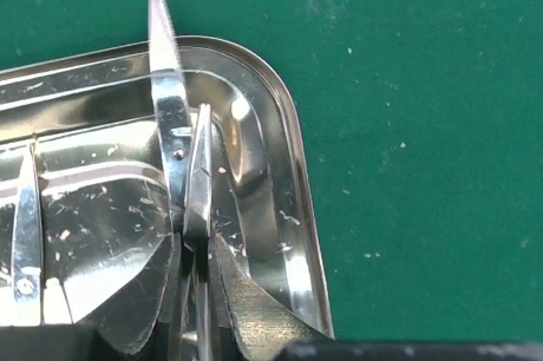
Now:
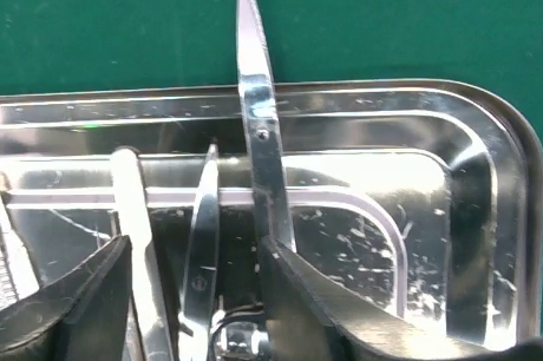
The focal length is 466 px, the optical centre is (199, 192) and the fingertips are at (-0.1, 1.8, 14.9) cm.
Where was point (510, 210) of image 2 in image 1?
[278, 150]
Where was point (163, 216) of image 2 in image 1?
out of view
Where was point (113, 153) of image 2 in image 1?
out of view
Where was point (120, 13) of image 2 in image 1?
out of view
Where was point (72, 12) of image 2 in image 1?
out of view
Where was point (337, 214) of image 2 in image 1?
[121, 186]
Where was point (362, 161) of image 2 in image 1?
[137, 128]
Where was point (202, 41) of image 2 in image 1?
out of view
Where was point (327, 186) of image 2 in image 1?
[108, 161]
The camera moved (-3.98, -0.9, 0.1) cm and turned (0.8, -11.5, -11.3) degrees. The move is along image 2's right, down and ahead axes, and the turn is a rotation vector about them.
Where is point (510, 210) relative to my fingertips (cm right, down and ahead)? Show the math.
In image 1: (278, 150)
Lens distortion: small
Corrected for the turn = (278, 150) rotated by (-0.8, 11.5, 11.3) degrees = (385, 181)
Disparity in x = 385 - 510 = -125 px
Pixels from centre = 385 - 199 = 186 px
Depth = (focal length × move right - pixels from centre × move ahead) / disparity = (466 × (-3.98) - 186 × 0.1) / (-125) = (-1854.68 - 18.6) / (-125) = -1873.28 / (-125) = 15.0 cm
Right of the camera ≈ 10.2 cm
Down from the camera ≈ 0.6 cm
Offset = (right, down, depth) - fingertips = (10.2, 0.6, 15.0) - (-0.1, 1.8, 14.9) = (10.3, -1.2, 0.1) cm
Between the fingers? no
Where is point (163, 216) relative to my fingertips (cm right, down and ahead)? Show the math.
In image 1: out of view, so can't triangulate
Estimated depth ≈ 16.5 cm
Right of the camera = (x - centre x) × depth / focal length = (163 - 199) × 16.5 / 466 = -1.3 cm
Down from the camera = (y - centre y) × depth / focal length = (216 - 192) × 16.5 / 466 = 0.8 cm
Offset = (right, down, depth) - fingertips = (-1.3, 0.8, 16.5) - (-0.1, 1.8, 14.9) = (-1.2, -1.0, 1.6) cm
Between the fingers? no
